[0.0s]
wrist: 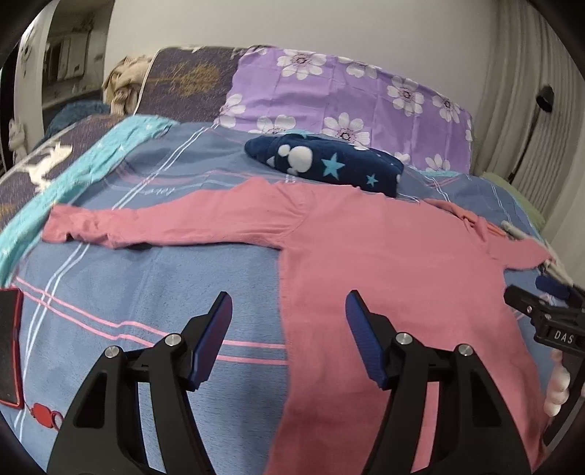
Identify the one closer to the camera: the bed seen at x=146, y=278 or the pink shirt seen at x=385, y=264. the bed
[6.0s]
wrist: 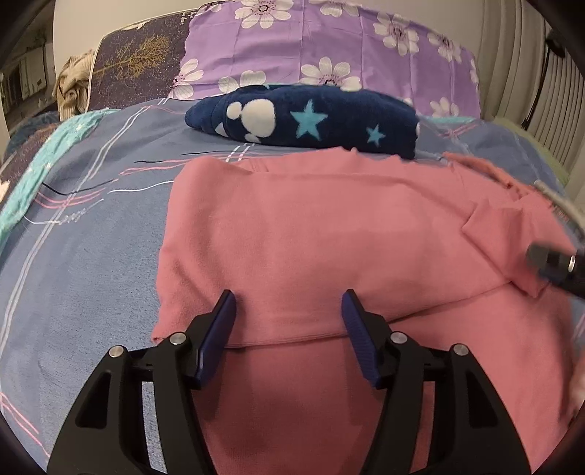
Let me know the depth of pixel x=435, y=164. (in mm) about 263 mm
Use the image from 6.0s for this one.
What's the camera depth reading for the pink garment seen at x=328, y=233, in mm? about 151 mm
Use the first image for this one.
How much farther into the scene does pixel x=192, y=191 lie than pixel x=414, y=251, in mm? about 60 mm
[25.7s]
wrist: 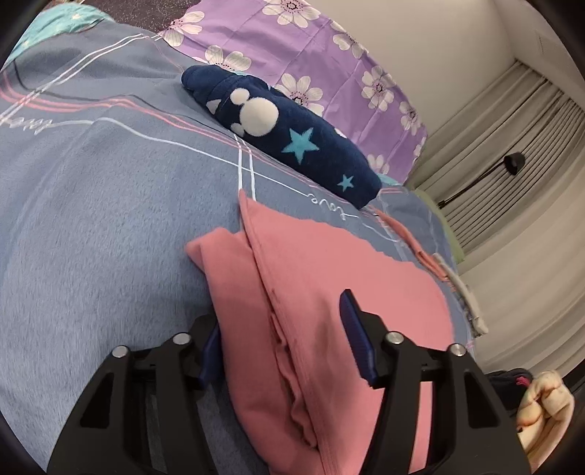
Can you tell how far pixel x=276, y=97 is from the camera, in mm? about 329 mm
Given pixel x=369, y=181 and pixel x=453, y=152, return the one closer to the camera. pixel x=369, y=181
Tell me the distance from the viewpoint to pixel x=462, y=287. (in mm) about 550 mm
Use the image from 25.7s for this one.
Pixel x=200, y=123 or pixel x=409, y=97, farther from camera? pixel x=409, y=97
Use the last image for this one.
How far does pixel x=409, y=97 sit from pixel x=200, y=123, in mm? about 1465 mm
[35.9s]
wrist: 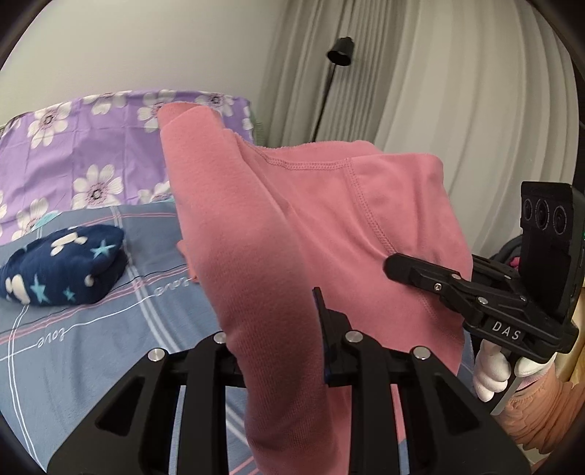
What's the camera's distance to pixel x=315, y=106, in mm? about 1190 mm
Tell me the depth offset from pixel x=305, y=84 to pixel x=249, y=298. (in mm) about -1097 mm
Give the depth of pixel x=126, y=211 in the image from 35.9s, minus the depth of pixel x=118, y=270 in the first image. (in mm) 343 mm
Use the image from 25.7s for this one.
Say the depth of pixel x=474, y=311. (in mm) about 465 mm
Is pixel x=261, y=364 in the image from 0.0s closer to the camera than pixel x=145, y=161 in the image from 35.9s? yes
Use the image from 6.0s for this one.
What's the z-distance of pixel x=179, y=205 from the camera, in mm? about 154 mm
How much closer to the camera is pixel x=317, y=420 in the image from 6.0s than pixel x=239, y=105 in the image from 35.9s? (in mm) 1057 mm
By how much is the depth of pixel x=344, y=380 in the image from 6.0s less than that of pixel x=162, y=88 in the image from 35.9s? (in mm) 761 mm
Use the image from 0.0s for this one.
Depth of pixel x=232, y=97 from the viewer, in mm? about 915 mm
